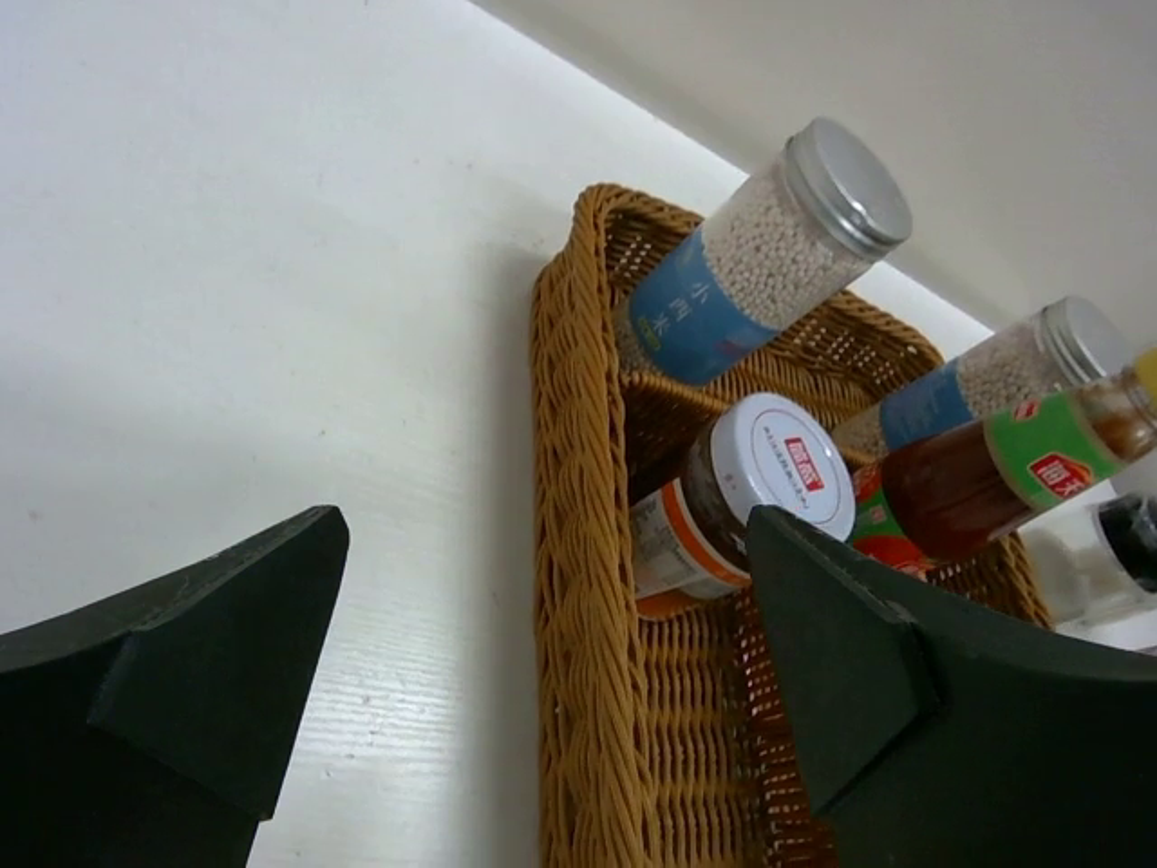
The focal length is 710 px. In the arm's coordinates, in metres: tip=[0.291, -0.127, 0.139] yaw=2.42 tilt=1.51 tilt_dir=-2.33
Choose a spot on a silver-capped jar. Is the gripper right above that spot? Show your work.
Silver-capped jar: pixel (821, 216)
Where the gripper would land: (349, 679)
Error right in the image ≈ 0.098 m
Error up in the image ≈ 0.142 m
Image right, in the arm's axes = (cos(yaw), sin(yaw)) = (cos(2.42), sin(2.42)) = (-0.751, 0.661)
Image up, in the arm's axes = (-sin(yaw), cos(yaw)) = (-0.661, -0.751)
Move = error right × image right + error up × image up = 0.098 × (-0.751, 0.661) + 0.142 × (-0.661, -0.751) = (-0.167, -0.042) m
Target = tip + move = (0.291, -0.127) + (-0.167, -0.042) = (0.124, -0.169) m
Distance to move = √((-0.167)² + (-0.042)²) = 0.172 m
Lined up (within 0.02 m)? 0.172 ≥ 0.02, so no
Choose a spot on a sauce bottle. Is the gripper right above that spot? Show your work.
Sauce bottle: pixel (959, 489)
Where the gripper would land: (349, 679)
Error right in the image ≈ 0.190 m
Error up in the image ≈ 0.072 m
Image right, in the arm's axes = (cos(yaw), sin(yaw)) = (cos(2.42), sin(2.42)) = (-0.751, 0.661)
Image up, in the arm's axes = (-sin(yaw), cos(yaw)) = (-0.661, -0.751)
Move = error right × image right + error up × image up = 0.190 × (-0.751, 0.661) + 0.072 × (-0.661, -0.751) = (-0.190, 0.072) m
Target = tip + move = (0.291, -0.127) + (-0.190, 0.072) = (0.101, -0.055) m
Distance to move = √((-0.190)² + 0.072²) = 0.203 m
Lined up (within 0.02 m)? 0.203 ≥ 0.02, so no
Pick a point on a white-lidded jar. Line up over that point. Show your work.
White-lidded jar: pixel (1062, 348)
Where the gripper would land: (349, 679)
Error right in the image ≈ 0.260 m
Error up in the image ≈ 0.154 m
Image right, in the arm's axes = (cos(yaw), sin(yaw)) = (cos(2.42), sin(2.42)) = (-0.751, 0.661)
Image up, in the arm's axes = (-sin(yaw), cos(yaw)) = (-0.661, -0.751)
Move = error right × image right + error up × image up = 0.260 × (-0.751, 0.661) + 0.154 × (-0.661, -0.751) = (-0.297, 0.056) m
Target = tip + move = (0.291, -0.127) + (-0.297, 0.056) = (-0.006, -0.071) m
Distance to move = √((-0.297)² + 0.056²) = 0.302 m
Lined up already (within 0.02 m)? 0.302 ≥ 0.02, so no
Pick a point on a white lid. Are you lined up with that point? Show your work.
White lid: pixel (772, 456)
Where the gripper would land: (349, 679)
Error right in the image ≈ 0.103 m
Error up in the image ≈ 0.065 m
Image right, in the arm's axes = (cos(yaw), sin(yaw)) = (cos(2.42), sin(2.42)) = (-0.751, 0.661)
Image up, in the arm's axes = (-sin(yaw), cos(yaw)) = (-0.661, -0.751)
Move = error right × image right + error up × image up = 0.103 × (-0.751, 0.661) + 0.065 × (-0.661, -0.751) = (-0.120, 0.019) m
Target = tip + move = (0.291, -0.127) + (-0.120, 0.019) = (0.171, -0.108) m
Distance to move = √((-0.120)² + 0.019²) = 0.121 m
Lined up (within 0.02 m)? 0.121 ≥ 0.02, so no
